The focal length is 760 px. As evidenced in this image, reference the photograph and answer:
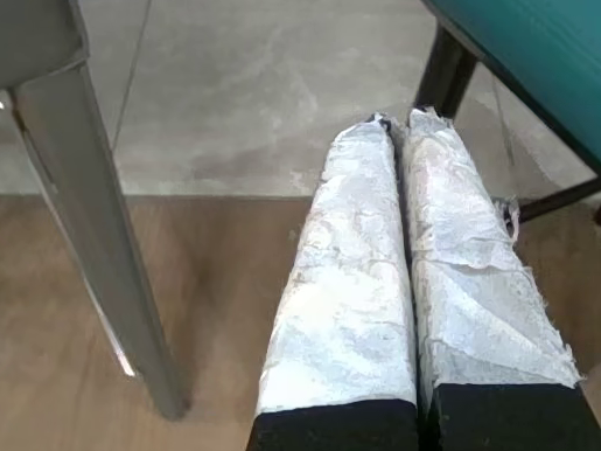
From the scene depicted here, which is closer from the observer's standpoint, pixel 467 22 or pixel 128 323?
pixel 467 22

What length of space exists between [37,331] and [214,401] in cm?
24.9

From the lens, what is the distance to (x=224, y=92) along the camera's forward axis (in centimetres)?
125.3

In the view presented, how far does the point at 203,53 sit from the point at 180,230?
1.259ft

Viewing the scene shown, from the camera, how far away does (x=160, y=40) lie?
1.337 m

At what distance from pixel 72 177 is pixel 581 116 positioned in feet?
1.160

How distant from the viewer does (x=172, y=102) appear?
48.81 inches

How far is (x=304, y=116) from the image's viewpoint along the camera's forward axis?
1224 mm

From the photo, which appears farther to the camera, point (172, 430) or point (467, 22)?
point (172, 430)

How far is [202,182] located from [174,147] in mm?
86

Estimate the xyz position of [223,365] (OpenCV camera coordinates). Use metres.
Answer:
(-0.095, 0.172, 0.963)

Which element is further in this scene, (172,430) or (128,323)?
(172,430)

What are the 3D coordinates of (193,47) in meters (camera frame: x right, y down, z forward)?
(-0.187, -0.312, 1.325)

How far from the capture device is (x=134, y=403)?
36.80 inches

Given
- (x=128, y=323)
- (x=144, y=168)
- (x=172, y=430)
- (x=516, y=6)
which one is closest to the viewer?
(x=516, y=6)

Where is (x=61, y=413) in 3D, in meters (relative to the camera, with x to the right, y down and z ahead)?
(-0.284, 0.221, 0.926)

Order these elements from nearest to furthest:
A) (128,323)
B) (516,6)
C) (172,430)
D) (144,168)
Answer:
(516,6)
(128,323)
(172,430)
(144,168)

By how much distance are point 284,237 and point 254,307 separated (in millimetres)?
117

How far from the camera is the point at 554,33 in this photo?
16.06 inches

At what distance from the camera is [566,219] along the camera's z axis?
43.14 inches

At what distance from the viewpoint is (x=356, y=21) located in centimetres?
137.9

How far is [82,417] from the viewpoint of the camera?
92.2cm

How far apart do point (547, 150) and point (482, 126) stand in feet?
0.356
